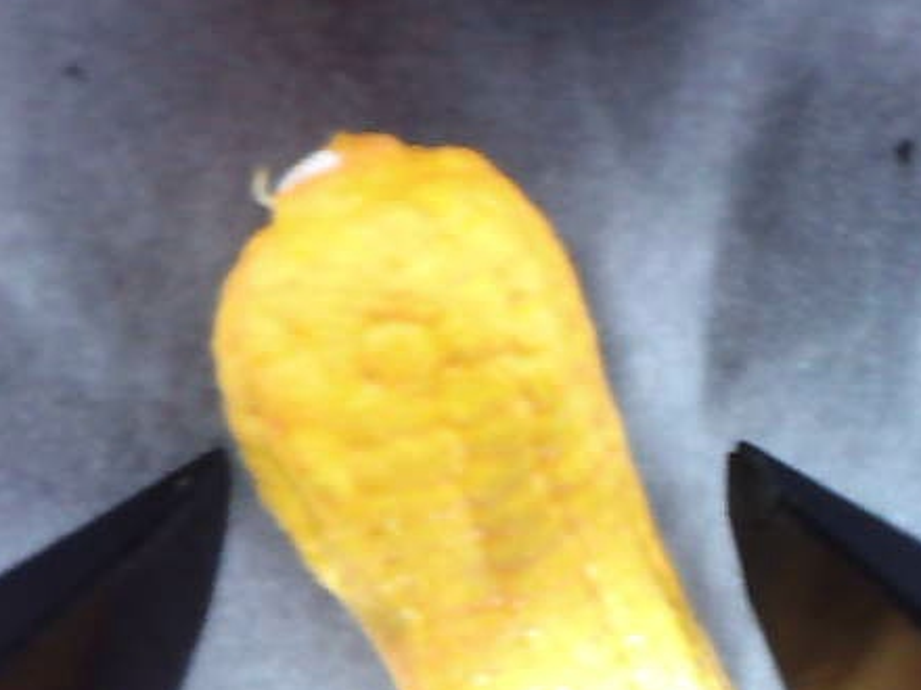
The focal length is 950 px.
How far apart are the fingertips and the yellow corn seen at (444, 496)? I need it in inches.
1.3
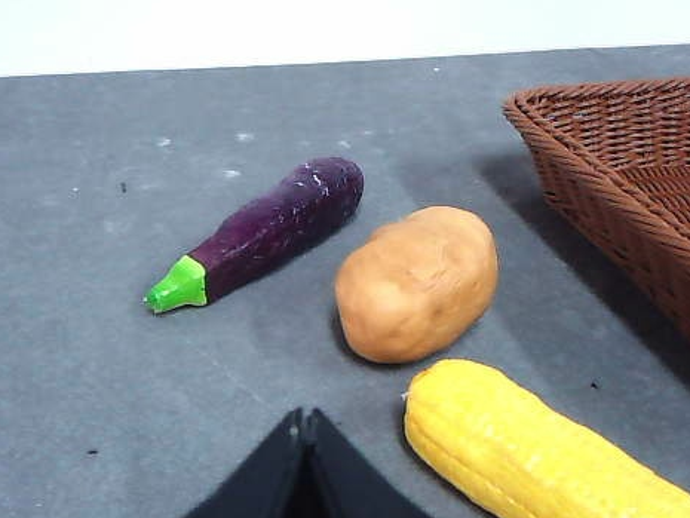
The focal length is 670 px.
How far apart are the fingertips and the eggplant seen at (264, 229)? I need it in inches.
9.6
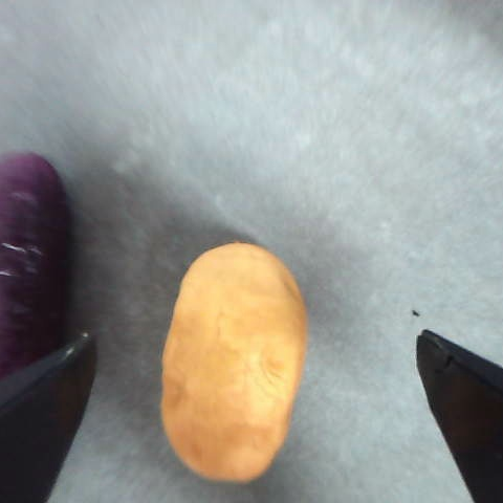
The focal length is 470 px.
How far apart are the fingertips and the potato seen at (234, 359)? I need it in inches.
2.0
